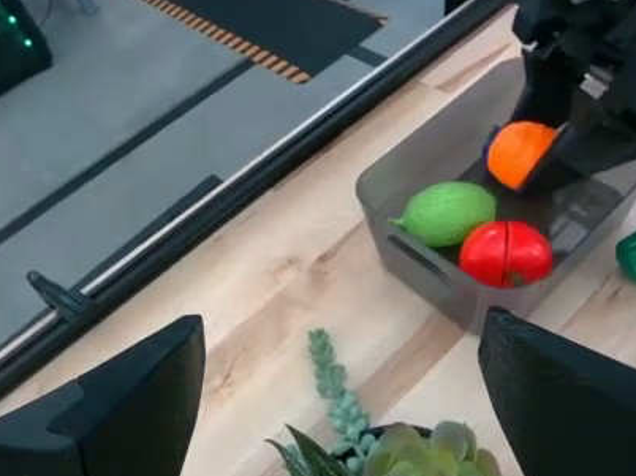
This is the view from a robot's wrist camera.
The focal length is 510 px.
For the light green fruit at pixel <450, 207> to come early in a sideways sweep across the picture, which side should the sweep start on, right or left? right
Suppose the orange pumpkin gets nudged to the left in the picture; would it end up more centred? yes
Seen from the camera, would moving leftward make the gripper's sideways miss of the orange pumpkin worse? yes
